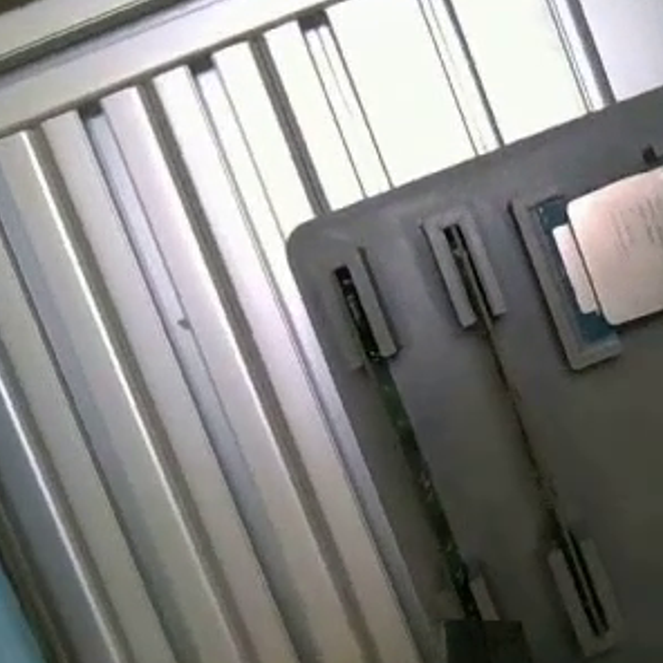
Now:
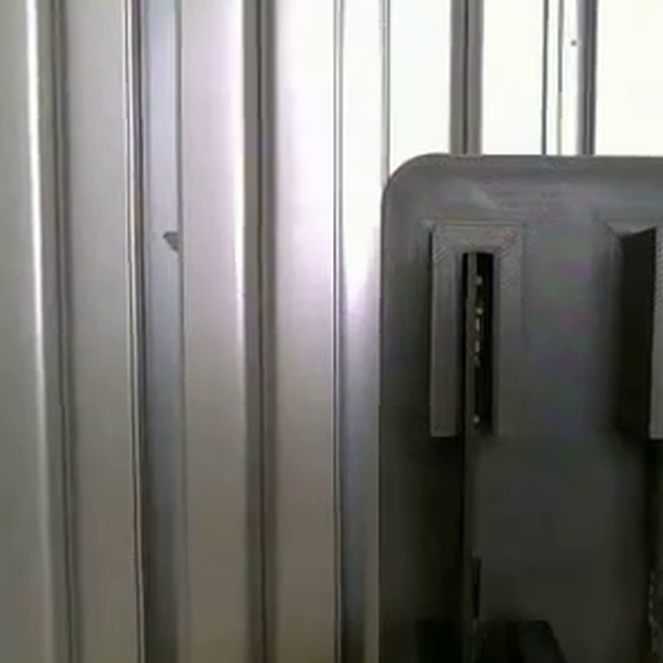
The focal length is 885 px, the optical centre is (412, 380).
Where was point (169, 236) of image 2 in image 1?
[180, 322]
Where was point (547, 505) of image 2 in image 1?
[439, 386]
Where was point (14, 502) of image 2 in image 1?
[152, 500]
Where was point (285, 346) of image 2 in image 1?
[268, 362]
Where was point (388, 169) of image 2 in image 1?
[287, 240]
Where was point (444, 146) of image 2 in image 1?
[310, 214]
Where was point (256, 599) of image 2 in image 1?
[305, 503]
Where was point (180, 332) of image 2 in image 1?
[207, 371]
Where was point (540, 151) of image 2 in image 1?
[363, 195]
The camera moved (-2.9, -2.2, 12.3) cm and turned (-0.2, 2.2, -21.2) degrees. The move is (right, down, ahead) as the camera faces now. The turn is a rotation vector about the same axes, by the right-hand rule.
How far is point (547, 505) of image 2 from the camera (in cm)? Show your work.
In image 1: (439, 386)
Lens distortion: small
Corrected for the turn = (439, 386) rotated by (0.2, -2.2, 21.2) degrees = (402, 386)
Shift in x = 402 - 547 = -145 px
Pixels from centre = 402 - 412 = -10 px
Depth = (focal length × move right - pixels from centre × move ahead) / shift = (885 × (-2.9) - (-10) × 12.3) / (-145) = (-2566.5 - (-123)) / (-145) = -2443.5 / (-145) = 16.9 cm
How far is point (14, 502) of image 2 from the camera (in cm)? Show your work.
In image 1: (152, 500)
Lens distortion: small
Corrected for the turn = (152, 500) rotated by (0.2, -2.2, 21.2) degrees = (90, 389)
Shift in y = 389 - 502 = -113 px
Pixels from centre = 389 - 380 = 9 px
Depth = (focal length × move down - pixels from centre × move ahead) / shift = (885 × (-2.2) - 9 × 12.3) / (-113) = (-1947 - 110.7) / (-113) = -2057.7 / (-113) = 18.2 cm
